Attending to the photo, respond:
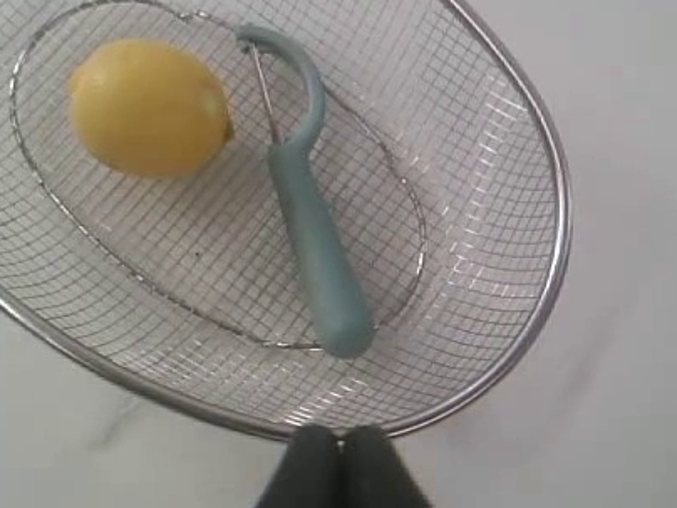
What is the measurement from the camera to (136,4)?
39.8 centimetres

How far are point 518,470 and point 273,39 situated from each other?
226 mm

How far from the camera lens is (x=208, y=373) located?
1.154ft

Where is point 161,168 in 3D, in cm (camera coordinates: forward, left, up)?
(34.5, 7.4, 3.6)

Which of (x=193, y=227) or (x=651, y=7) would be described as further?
(x=651, y=7)

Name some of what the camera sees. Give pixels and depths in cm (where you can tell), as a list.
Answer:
- yellow lemon (148, 106): 32.3 cm
- teal peeler (310, 232): 36.0 cm
- wire basket (528, 141)

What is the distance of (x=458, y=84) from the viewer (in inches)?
14.34

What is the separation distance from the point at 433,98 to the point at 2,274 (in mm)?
198

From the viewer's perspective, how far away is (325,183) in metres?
0.384

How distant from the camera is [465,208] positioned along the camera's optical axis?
14.56 inches

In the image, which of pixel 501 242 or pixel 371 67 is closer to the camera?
pixel 501 242

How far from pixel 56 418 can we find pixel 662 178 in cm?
29.8

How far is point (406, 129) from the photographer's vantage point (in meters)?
0.389

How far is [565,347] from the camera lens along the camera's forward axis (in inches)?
14.64

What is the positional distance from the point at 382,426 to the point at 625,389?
5.25 inches

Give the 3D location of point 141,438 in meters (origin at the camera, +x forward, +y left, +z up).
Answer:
(0.345, 0.083, -0.078)

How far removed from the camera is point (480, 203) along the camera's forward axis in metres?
0.362
